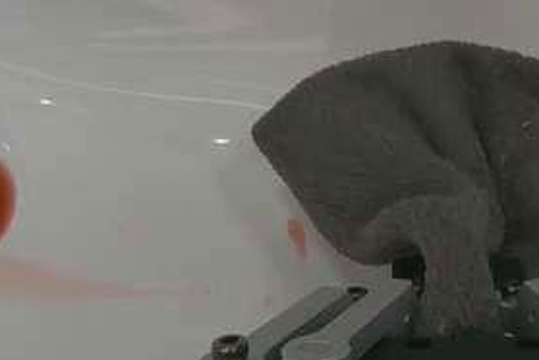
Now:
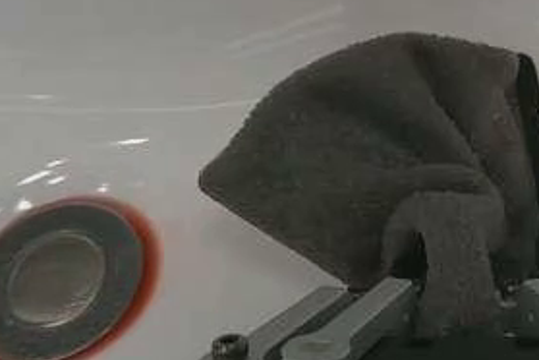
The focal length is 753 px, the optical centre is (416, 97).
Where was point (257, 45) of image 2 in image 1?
[167, 54]
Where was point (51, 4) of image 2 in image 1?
out of view
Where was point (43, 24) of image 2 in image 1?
out of view
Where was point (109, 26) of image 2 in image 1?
out of view
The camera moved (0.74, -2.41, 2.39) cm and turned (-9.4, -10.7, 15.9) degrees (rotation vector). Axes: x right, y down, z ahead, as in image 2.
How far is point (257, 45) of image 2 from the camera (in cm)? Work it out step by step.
Same point in image 1: (167, 54)
Lens distortion: small
Corrected for the turn = (167, 54) rotated by (9.4, 10.7, -15.9) degrees = (293, -17)
Disparity in y = -17 − 45 = -62 px
Pixels from centre = -17 − 97 = -114 px
Depth = (focal length × move down − pixels from centre × move ahead) / disparity = (753 × (-2.41) − (-114) × 2.39) / (-62) = (-1814.73 − (-272.46)) / (-62) = -1542.27 / (-62) = 24.9 cm
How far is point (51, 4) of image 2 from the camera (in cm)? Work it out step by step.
Same point in image 1: out of view, so can't triangulate
Depth ≈ 24.2 cm
